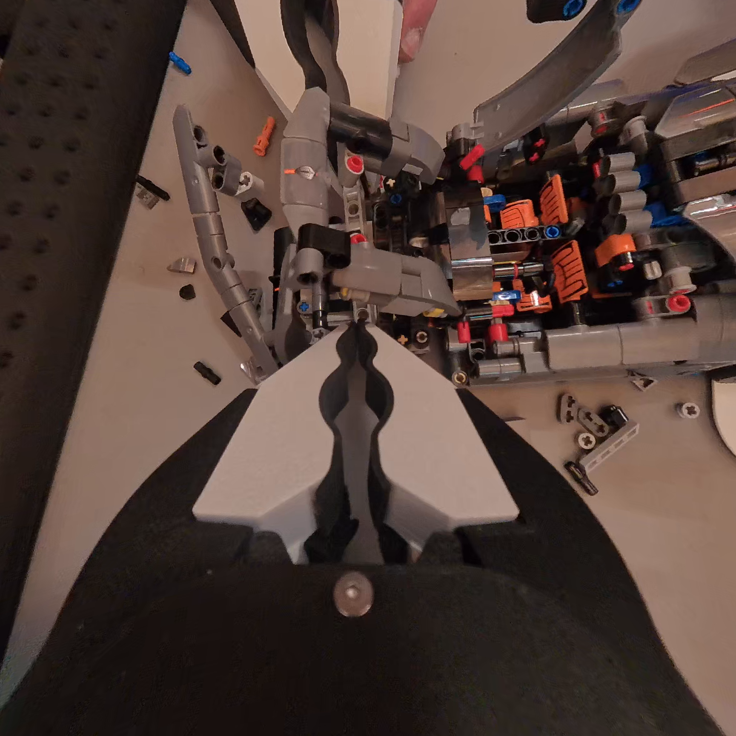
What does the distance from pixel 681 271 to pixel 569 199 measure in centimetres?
5.6

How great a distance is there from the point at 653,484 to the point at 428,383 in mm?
143

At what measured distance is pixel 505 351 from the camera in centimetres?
13.9

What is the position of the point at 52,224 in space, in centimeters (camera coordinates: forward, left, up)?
(18.5, 17.8, 8.1)

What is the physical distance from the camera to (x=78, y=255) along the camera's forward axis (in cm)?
18.7

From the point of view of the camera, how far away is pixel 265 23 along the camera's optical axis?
132 millimetres

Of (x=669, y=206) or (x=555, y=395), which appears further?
(x=555, y=395)

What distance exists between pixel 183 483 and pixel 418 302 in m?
0.09

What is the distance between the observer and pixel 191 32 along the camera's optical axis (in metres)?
0.22

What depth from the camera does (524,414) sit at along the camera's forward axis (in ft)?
0.57

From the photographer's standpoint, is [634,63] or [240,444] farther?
[634,63]

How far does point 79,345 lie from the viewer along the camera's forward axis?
188 mm

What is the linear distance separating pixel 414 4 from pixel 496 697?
0.730 feet

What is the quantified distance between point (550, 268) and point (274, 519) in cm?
13.4

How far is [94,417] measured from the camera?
7.41 inches

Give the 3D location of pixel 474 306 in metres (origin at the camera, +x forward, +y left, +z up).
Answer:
(0.148, -0.046, 0.027)

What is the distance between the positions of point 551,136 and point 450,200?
0.186ft

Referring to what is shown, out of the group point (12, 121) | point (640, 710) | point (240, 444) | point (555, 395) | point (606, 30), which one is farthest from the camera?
point (12, 121)

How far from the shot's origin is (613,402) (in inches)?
6.78

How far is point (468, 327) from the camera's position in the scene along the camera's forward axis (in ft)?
0.48

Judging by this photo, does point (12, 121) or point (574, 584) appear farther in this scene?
point (12, 121)

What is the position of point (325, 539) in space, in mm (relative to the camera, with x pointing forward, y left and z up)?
(169, 21, -83)

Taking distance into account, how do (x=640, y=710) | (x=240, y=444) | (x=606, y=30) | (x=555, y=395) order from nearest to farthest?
(x=640, y=710) → (x=240, y=444) → (x=606, y=30) → (x=555, y=395)
